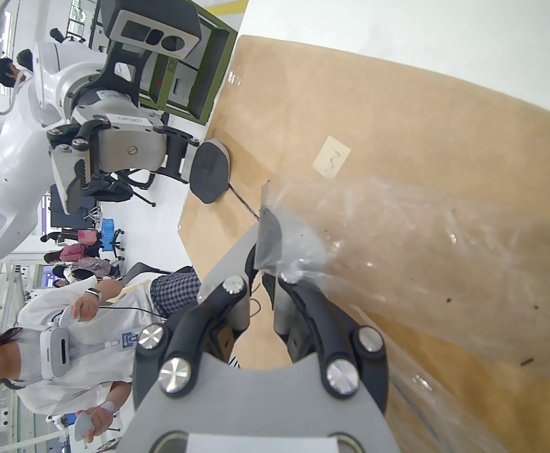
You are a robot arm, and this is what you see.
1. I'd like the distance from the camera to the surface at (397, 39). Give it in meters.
about 0.245m
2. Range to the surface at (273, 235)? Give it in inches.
about 4.1in
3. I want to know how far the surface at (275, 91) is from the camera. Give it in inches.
about 6.5in
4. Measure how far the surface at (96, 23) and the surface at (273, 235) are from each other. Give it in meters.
about 1.960m
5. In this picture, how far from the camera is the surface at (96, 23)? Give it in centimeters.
about 115.8cm
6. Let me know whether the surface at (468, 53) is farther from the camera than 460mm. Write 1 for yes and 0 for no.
0
